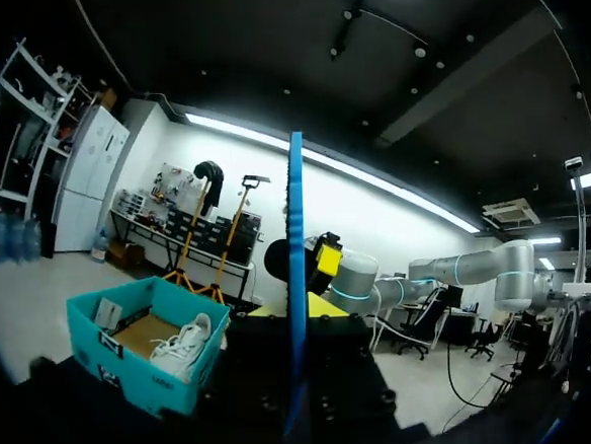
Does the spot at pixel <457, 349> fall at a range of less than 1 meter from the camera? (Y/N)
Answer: N
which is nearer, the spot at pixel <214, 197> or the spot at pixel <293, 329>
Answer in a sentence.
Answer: Comparing the spot at pixel <214, 197> and the spot at pixel <293, 329>, the smaller distance from the camera belongs to the spot at pixel <293, 329>.
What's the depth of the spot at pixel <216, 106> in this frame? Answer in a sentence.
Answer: From the viewpoint of this photo, the spot at pixel <216, 106> is 3.03 meters away.
